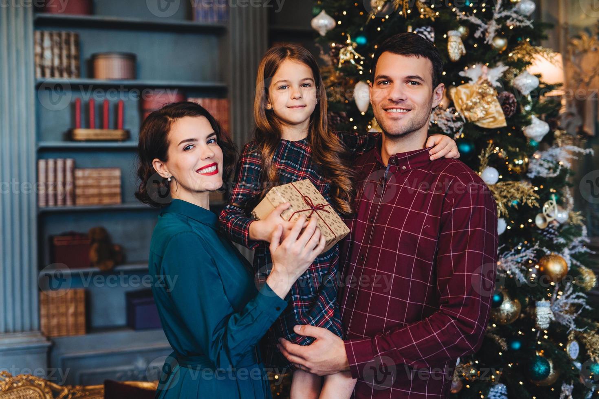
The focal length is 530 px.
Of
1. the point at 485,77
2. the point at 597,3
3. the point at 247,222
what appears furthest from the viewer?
the point at 597,3

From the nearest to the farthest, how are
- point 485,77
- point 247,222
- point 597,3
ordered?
point 247,222 < point 485,77 < point 597,3

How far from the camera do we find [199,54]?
4.02 metres

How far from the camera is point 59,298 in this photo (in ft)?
11.5

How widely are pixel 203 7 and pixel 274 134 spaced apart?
2309 mm

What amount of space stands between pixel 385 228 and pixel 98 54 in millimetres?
2801

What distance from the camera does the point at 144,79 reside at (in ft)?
13.0

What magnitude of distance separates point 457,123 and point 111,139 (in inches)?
94.0

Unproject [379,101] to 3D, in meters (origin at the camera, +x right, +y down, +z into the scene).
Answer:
(0.25, -0.30, 1.62)

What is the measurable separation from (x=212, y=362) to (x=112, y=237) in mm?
2699

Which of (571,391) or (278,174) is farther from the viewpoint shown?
(571,391)

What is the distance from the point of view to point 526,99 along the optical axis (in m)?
2.41

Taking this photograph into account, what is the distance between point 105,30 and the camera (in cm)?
381

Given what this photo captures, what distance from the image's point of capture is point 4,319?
11.1 ft

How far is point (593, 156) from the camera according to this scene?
335 centimetres

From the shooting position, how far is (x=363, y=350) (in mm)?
1479

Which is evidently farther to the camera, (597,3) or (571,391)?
(597,3)

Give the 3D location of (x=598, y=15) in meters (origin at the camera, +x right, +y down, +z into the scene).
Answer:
(1.87, -1.15, 3.29)

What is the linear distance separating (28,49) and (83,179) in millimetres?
903

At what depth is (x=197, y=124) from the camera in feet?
5.31

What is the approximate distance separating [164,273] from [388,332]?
65cm

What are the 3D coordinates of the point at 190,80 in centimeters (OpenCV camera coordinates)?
(-83, -91, 402)

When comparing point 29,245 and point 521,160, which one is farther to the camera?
point 29,245
